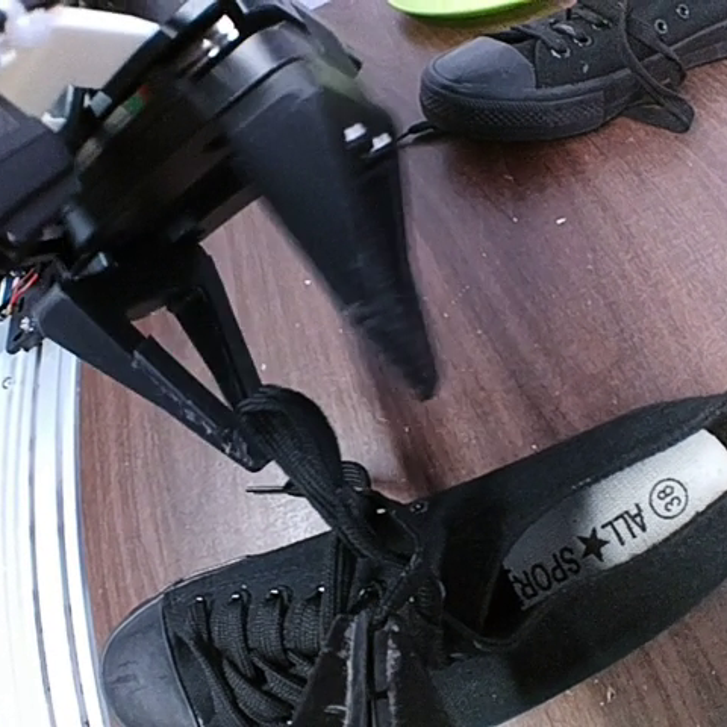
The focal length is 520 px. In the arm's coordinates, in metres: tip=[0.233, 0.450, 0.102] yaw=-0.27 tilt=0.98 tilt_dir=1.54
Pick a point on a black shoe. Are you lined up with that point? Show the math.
Black shoe: pixel (555, 76)
Going straight down, the gripper lands at: (454, 630)
Gap right in the picture ≈ 0.085 m
Gap up in the picture ≈ 0.217 m
Picture right, in the arm's axes = (cos(yaw), sin(yaw)) = (cos(-0.27), sin(-0.27)) = (0.964, -0.267)
Picture up, in the arm's axes = (-sin(yaw), cos(yaw)) = (0.267, 0.964)
Move = gap right × picture right + gap up × picture up = 0.085 × (0.964, -0.267) + 0.217 × (0.267, 0.964) = (0.140, 0.186) m
Goal = tip + move = (0.233, 0.450) + (0.140, 0.186) = (0.373, 0.636) m
Distance to move = √(0.140² + 0.186²) = 0.233 m
Lined up (within 0.02 m)? 0.233 ≥ 0.02, so no
